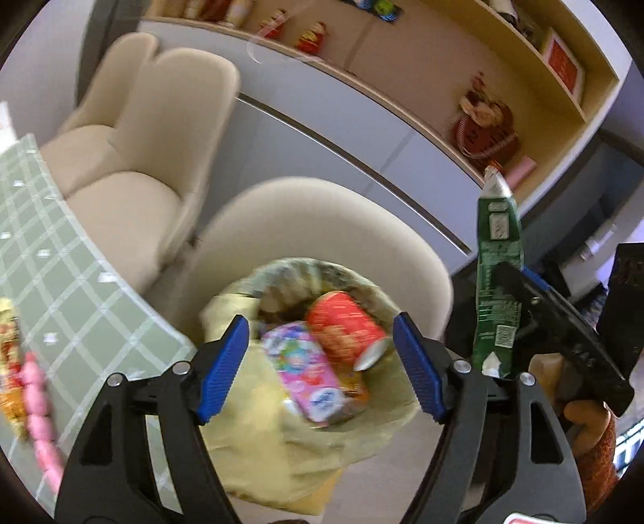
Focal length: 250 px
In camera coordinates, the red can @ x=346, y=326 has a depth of 0.254 metres.
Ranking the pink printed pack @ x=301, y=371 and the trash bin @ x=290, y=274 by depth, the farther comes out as the trash bin.
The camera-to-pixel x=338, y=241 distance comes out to 0.299 metres.
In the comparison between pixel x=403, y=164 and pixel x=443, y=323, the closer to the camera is pixel x=443, y=323.
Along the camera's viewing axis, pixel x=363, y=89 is 0.551 metres out.
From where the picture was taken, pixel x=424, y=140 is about 0.585 metres away.
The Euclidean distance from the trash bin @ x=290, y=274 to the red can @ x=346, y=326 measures 0.086 metres.
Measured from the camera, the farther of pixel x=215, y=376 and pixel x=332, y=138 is pixel x=332, y=138.
